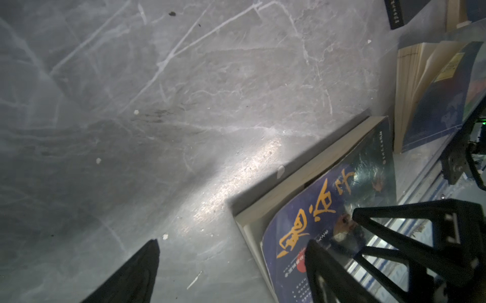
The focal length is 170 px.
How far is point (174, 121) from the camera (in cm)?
13.0
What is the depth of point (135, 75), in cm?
11.6
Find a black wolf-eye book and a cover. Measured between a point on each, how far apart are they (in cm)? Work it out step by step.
Black wolf-eye book: pixel (402, 9), depth ≈ 18.9 cm
Cover: pixel (358, 182), depth ≈ 19.8 cm
Gap across the image ≈ 18.6 cm
Depth gap = 19.8 - 18.9 = 0.9 cm
Straight-line distance = √(gap across the image² + depth gap²) = √(18.6² + 0.9²) = 18.6 cm
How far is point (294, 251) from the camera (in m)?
0.172
